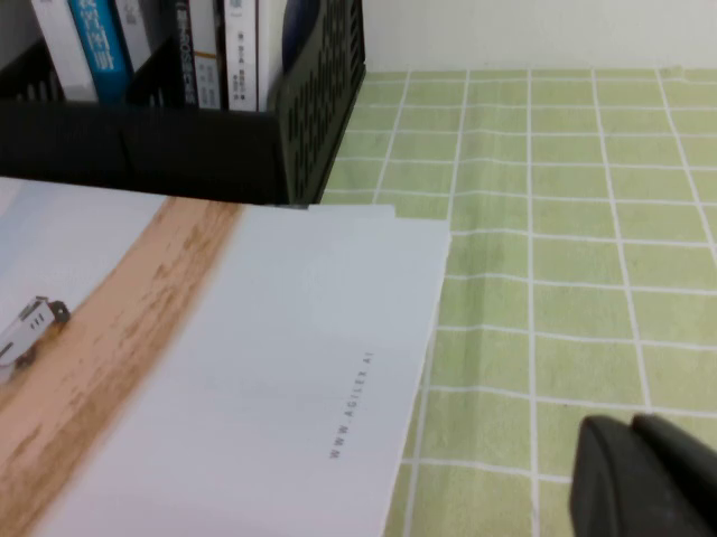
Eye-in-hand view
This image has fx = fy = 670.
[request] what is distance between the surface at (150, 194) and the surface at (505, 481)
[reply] 9.2 inches
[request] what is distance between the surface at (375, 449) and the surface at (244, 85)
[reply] 7.7 inches
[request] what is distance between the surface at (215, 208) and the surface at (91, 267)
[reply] 2.7 inches
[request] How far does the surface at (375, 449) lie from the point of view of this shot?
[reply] 9.3 inches
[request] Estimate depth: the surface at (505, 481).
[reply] 11.0 inches
